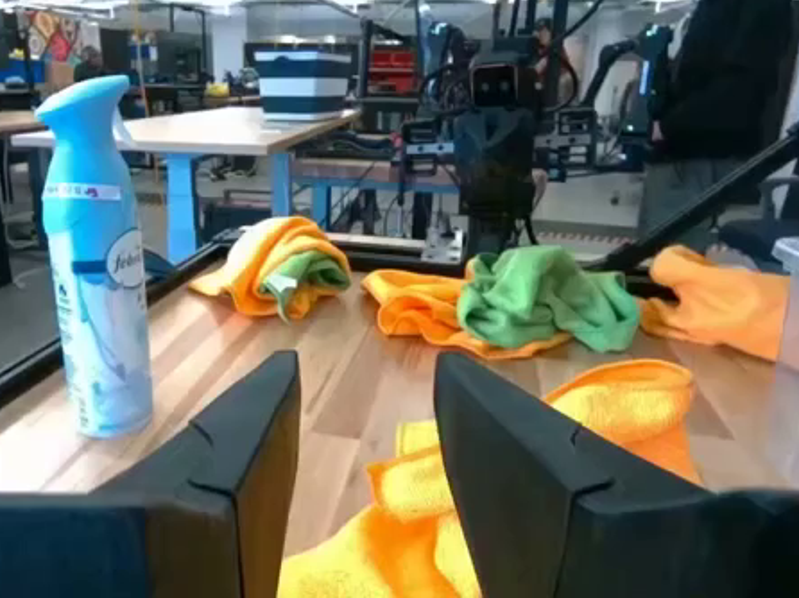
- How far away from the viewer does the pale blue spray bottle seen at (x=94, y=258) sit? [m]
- 0.367 m.
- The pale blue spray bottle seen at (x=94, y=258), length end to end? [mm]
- 237 mm.
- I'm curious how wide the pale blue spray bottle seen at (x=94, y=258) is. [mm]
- 58 mm.
